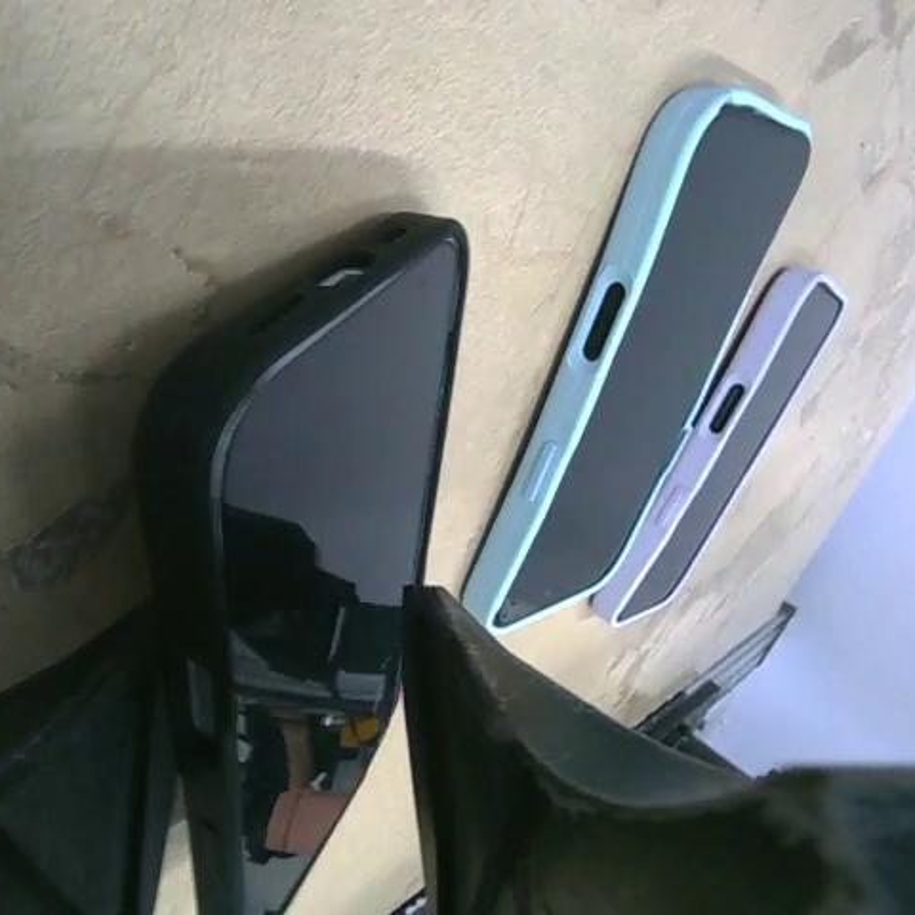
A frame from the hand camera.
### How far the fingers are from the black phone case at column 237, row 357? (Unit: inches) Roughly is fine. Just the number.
2

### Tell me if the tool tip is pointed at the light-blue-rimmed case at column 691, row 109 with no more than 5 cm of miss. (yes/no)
No

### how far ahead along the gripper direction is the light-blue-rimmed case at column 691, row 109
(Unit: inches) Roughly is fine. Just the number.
4

